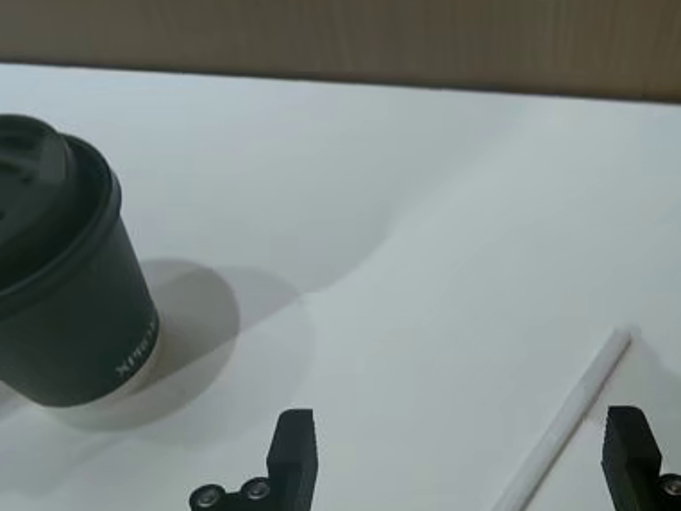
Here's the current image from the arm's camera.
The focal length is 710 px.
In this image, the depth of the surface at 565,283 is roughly 12.5 inches.
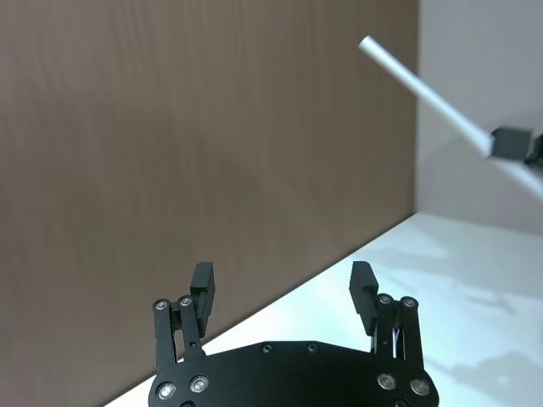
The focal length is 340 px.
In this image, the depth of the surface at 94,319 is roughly 13.6 inches.
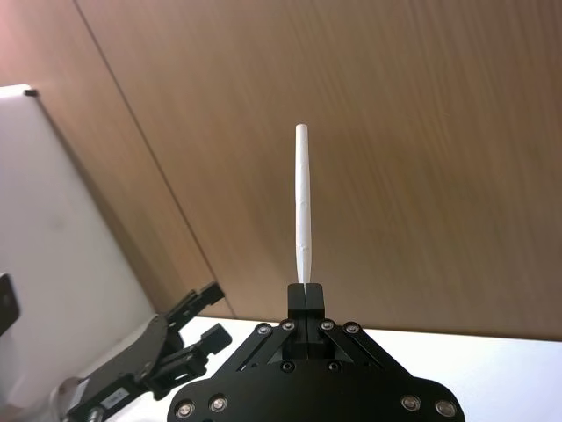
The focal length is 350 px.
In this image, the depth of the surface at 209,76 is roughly 20.0 inches.
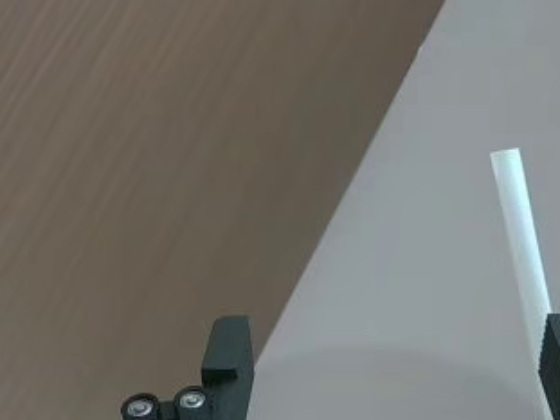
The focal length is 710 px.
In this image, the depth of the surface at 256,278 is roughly 28.6 inches.
